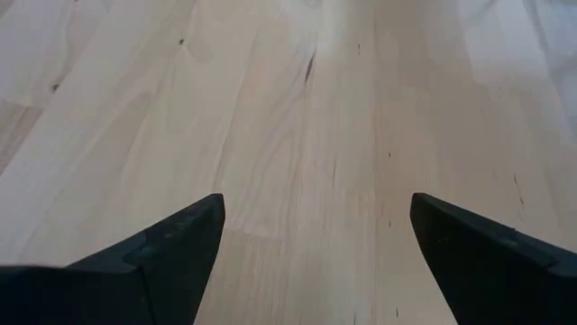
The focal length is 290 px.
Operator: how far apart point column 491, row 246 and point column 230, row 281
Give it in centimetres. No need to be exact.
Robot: 11 cm
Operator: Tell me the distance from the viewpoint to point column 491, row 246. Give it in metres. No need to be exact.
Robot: 0.07 m
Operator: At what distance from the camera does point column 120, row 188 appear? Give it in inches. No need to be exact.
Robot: 6 in
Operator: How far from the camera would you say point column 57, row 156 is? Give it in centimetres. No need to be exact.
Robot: 14 cm
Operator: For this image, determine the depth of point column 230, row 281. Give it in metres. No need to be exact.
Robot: 0.14 m
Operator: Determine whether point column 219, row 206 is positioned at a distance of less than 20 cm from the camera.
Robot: Yes
